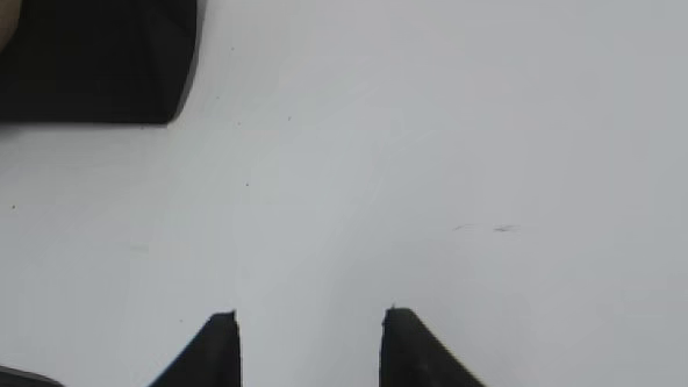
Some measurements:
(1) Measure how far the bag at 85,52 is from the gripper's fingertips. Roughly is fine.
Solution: 322 mm
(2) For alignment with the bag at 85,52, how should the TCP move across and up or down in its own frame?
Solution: 140 mm left; 30 mm up
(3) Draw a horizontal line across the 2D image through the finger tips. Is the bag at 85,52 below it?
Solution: no
